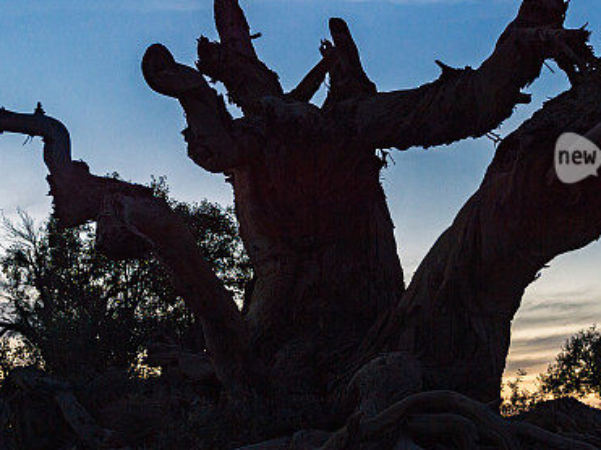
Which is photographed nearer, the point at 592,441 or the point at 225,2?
the point at 592,441

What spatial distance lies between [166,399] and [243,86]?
6967 millimetres

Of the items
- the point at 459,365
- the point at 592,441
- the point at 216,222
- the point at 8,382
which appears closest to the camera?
the point at 592,441

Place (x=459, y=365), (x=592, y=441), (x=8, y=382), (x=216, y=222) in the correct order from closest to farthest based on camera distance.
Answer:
(x=592, y=441) → (x=459, y=365) → (x=8, y=382) → (x=216, y=222)

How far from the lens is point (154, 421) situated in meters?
21.0

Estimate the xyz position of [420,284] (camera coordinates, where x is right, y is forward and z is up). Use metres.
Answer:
(2.02, 16.51, -0.99)

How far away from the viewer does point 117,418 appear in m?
21.1

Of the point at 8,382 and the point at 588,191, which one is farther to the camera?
the point at 8,382

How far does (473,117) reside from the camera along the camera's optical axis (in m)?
17.5

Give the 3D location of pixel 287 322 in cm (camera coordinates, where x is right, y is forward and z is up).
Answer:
(-25, 1830, -183)

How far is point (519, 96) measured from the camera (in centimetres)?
1714

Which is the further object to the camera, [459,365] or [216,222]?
[216,222]

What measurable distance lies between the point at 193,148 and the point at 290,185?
1.98m

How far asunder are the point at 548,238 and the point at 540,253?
0.34 meters

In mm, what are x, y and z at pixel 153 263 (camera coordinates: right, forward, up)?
(-4769, 31121, -1221)

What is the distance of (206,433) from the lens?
15.8 metres

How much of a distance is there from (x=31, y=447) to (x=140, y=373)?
620 centimetres

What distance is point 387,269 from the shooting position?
19011 mm

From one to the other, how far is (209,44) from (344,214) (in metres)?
4.99

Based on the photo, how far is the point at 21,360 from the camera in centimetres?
3066

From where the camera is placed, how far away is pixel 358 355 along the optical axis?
17.0m

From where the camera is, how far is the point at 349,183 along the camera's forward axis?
732 inches

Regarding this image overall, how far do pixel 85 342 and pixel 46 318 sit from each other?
165 cm
